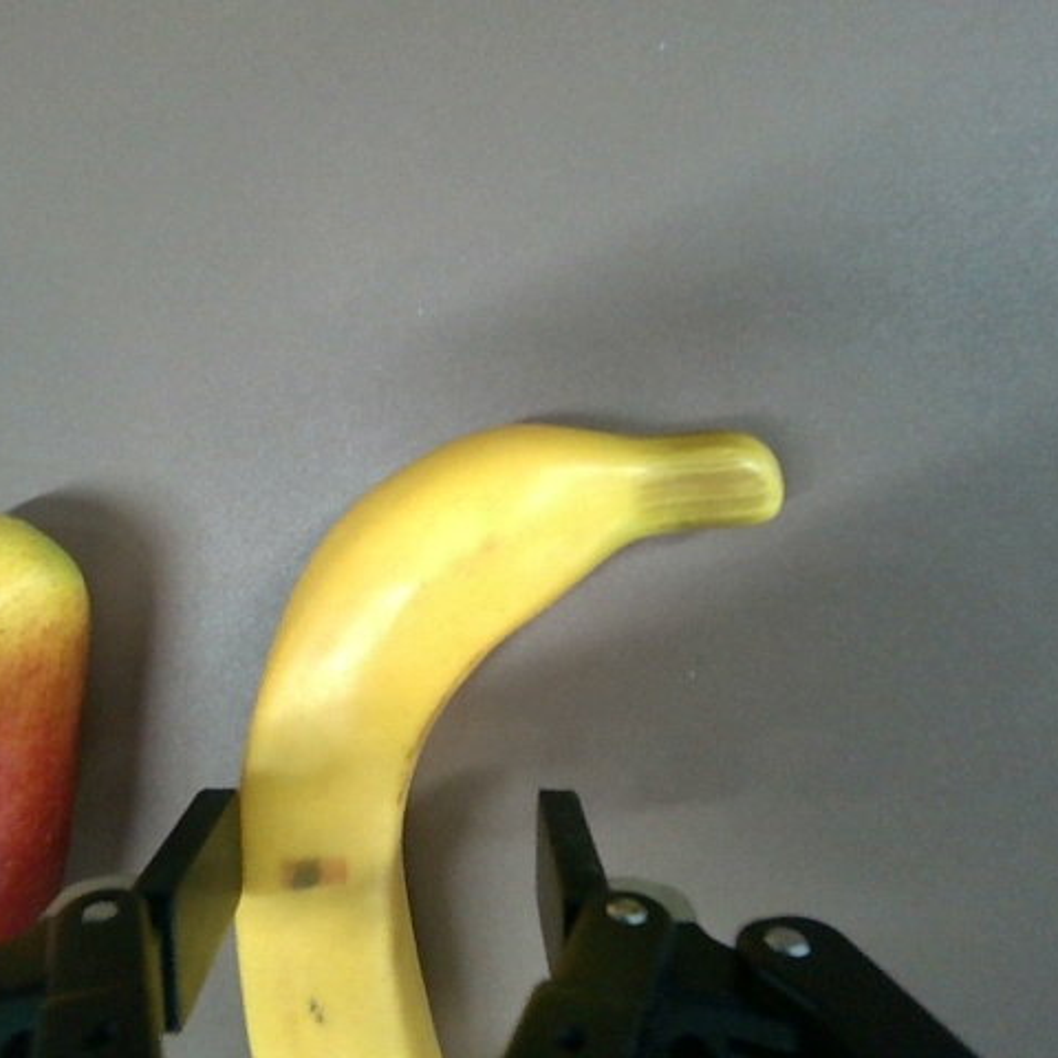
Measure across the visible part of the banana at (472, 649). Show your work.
True size ≈ 12.8 cm
Opposite edges: (245, 1013), (608, 432)
Apparent size = √((608 − 245)² + (1013 − 432)²) = 685 px
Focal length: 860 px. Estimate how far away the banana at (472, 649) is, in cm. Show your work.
Distance = focal length × true size ÷ apparent size = 860 × 12.8 ÷ 685 = 16.1 cm
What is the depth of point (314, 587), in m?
0.155
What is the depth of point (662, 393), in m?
0.173
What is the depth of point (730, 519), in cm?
15.3
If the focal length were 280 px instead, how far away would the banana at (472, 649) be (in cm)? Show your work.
Distance = focal length × true size ÷ apparent size = 280 × 12.8 ÷ 685 = 5.2 cm
